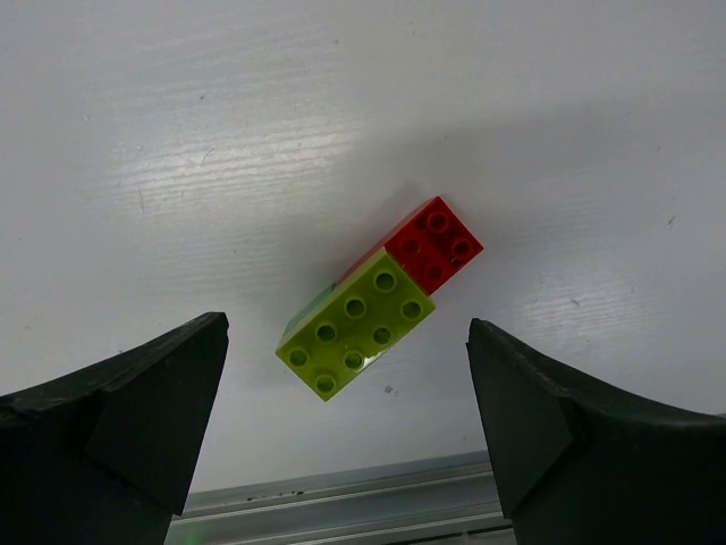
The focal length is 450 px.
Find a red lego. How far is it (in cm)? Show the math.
Location: (432, 244)
Endpoints: (385, 235), (434, 291)
Span in pixels = √((434 − 385)² + (291 − 235)²) = 74 px
Real span ≈ 3.3 cm
Distance from the camera = focal length × real span / span in pixels = 450 × 3.3 / 74 = 20.1 cm
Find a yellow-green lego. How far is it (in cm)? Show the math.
Location: (377, 305)
Endpoints: (297, 374), (409, 277)
Span in pixels = √((409 − 297)² + (374 − 277)²) = 148 px
Real span ≈ 6.3 cm
Distance from the camera = focal length × real span / span in pixels = 450 × 6.3 / 148 = 19.2 cm
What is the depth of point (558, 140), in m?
0.204
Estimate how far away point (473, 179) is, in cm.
20.8
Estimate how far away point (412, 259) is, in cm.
19.8
